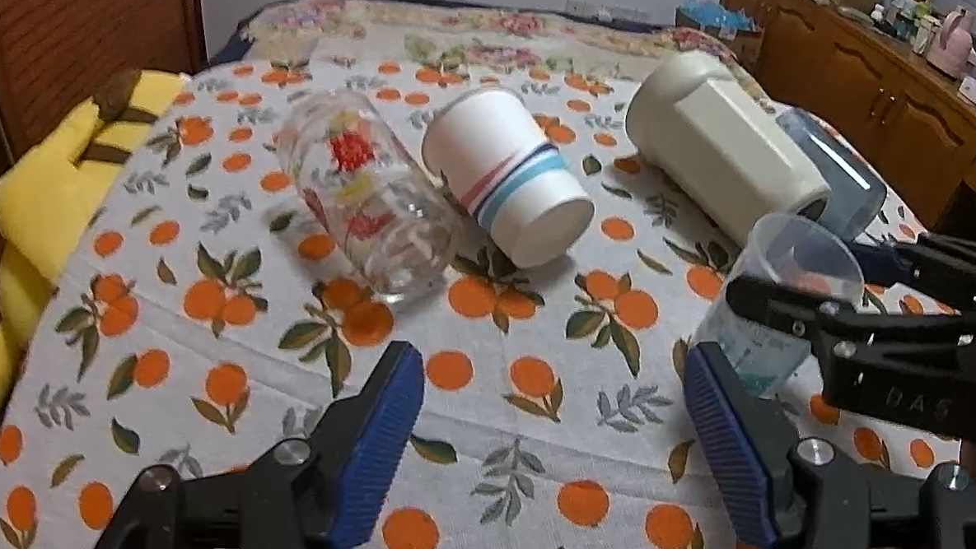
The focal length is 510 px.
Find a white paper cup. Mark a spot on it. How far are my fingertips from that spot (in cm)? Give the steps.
Where the fingertips would meet: at (557, 353), depth ~ 13.1 cm
White paper cup: at (508, 177), depth ~ 24.7 cm
Ahead = object depth - fingertip depth = 24.7 - 13.1 = 11.6 cm
Right of the fingertips ~ -2.4 cm
Down from the fingertips ~ -5.6 cm
Distance = sqrt(ahead**2 + right**2 + down**2) = sqrt(11.6**2 + (-2.4)**2 + (-5.6)**2) = 13.1 cm
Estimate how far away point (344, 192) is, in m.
0.216
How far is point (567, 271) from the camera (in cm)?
27.6
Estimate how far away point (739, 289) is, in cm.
18.8
